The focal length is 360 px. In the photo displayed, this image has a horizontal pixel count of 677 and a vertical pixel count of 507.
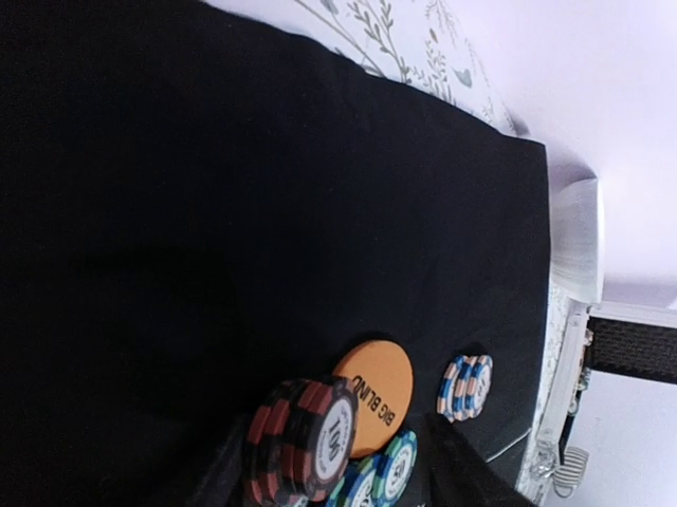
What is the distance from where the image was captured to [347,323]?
12.2cm

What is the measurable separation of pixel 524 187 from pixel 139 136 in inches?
9.53

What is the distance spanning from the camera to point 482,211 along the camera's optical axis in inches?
7.65

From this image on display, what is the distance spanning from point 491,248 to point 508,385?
0.366 ft

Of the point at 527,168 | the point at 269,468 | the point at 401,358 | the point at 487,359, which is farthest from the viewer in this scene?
the point at 527,168

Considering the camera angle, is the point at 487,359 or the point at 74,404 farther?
the point at 487,359

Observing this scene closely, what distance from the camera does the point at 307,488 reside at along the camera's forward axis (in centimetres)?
8.0

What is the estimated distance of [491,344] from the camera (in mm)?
209

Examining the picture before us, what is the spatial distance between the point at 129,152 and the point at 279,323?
62 mm

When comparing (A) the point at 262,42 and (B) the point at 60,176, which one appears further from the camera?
(A) the point at 262,42

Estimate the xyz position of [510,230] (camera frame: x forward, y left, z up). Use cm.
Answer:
(21.8, -11.6, 1.2)

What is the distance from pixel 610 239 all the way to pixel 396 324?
1.297ft

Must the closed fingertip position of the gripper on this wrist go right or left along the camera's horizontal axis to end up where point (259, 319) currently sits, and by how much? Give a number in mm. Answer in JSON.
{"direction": "left", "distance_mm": 21}

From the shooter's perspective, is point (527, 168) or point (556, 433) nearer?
point (527, 168)

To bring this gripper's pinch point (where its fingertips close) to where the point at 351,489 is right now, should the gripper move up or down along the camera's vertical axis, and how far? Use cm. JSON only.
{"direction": "down", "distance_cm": 3.7}

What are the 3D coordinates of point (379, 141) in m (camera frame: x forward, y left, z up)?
(0.132, -0.017, 0.041)

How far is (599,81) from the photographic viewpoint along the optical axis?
190 mm

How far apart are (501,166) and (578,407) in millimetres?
582

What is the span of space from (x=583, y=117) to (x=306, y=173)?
0.253 metres

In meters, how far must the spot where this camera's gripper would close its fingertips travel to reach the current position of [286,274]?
0.048

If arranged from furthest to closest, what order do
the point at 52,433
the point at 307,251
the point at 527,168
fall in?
the point at 527,168 > the point at 307,251 > the point at 52,433

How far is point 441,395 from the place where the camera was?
0.556 ft

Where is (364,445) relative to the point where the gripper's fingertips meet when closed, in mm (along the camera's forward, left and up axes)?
(32, -11, -24)

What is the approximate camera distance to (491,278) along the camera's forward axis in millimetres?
203

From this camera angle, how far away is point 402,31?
0.151m

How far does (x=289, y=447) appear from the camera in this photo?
0.268 feet

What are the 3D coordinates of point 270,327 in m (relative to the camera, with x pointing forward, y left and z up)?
(0.100, 0.018, -0.022)
